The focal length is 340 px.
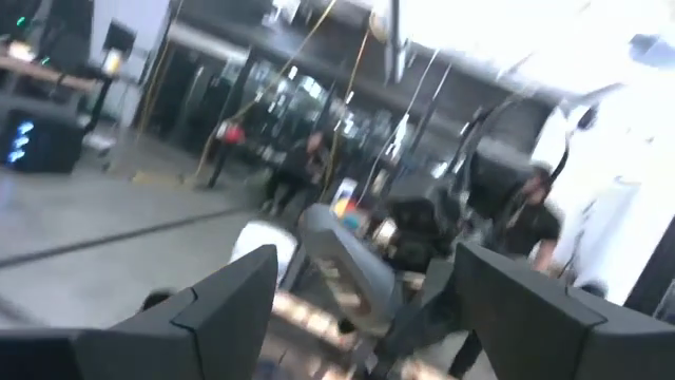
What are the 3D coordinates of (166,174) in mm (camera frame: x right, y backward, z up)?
(-2241, -4388, 239)

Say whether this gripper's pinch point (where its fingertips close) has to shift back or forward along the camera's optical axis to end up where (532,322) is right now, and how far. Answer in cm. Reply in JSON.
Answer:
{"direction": "back", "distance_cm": 3.8}

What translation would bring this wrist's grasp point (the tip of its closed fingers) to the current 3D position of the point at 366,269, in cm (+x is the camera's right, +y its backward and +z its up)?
(0.7, -11.3, -3.1)

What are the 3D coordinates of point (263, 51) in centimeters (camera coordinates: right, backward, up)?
(-104.2, -462.5, 192.9)

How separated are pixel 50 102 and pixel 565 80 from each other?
535.8 centimetres

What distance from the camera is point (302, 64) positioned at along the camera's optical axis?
15.086 ft

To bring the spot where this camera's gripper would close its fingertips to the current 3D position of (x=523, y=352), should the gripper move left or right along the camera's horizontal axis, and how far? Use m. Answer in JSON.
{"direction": "right", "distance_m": 0.031}

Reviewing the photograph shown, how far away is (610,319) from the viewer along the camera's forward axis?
0.060m

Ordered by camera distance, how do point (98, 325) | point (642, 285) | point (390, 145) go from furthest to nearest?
1. point (390, 145)
2. point (98, 325)
3. point (642, 285)

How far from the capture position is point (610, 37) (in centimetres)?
298.7

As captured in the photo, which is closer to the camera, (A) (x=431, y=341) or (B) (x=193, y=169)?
(A) (x=431, y=341)

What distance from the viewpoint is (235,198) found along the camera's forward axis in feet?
16.013

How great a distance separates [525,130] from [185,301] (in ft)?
16.931

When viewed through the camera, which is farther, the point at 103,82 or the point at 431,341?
the point at 103,82

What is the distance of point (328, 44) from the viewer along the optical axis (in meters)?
4.561

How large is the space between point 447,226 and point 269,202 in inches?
169.14

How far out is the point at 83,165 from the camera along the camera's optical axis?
3.598 m

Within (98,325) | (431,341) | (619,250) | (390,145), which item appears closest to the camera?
(431,341)

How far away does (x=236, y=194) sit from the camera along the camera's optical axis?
5.044 metres

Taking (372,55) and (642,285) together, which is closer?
(642,285)

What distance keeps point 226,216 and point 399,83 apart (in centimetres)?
277.1

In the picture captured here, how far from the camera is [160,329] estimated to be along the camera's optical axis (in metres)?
0.056

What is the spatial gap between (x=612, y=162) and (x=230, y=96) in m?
4.788

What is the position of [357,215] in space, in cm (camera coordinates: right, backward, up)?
(12.2, -242.4, -16.0)

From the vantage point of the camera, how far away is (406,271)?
11.93 inches

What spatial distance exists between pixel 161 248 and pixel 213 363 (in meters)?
2.973

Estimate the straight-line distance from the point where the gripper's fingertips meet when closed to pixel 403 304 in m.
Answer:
0.159
